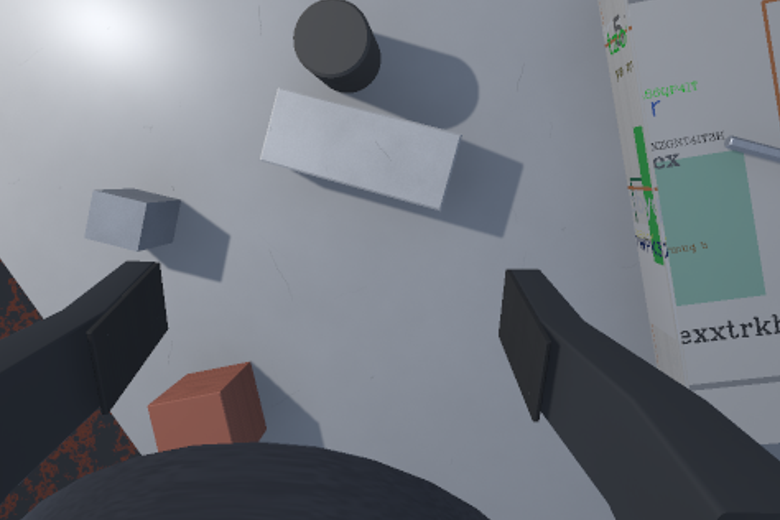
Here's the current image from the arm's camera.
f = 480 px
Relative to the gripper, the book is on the right.
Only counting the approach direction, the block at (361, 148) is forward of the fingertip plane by 4.7 inches.
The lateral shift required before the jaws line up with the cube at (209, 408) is 2.8 inches left.
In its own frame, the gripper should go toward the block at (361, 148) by 0.1 inches right and 0.5 inches up.
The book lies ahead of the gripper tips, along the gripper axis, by 3.3 inches.
